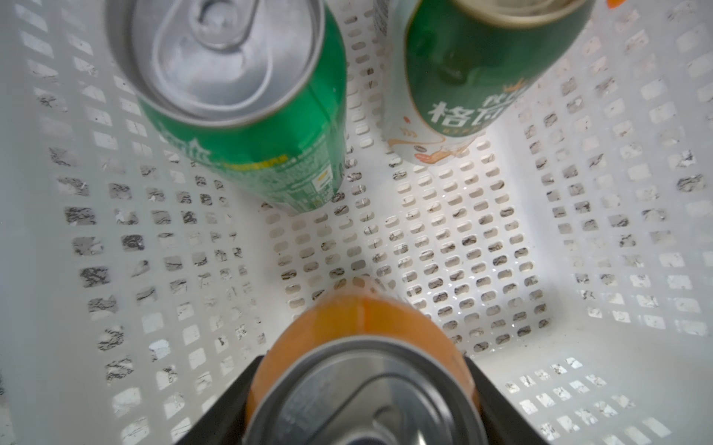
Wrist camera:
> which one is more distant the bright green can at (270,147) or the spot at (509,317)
spot at (509,317)
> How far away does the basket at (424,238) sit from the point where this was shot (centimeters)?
18
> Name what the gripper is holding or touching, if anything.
An orange can
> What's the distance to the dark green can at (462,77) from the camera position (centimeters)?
8
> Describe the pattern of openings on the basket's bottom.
The bottom is covered in rows of small rounded slots.
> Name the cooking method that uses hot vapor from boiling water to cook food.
Steaming
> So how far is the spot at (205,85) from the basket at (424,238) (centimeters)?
15
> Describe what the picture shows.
A gripper holds a drink can over a white plastic basket that has two other cans in it.
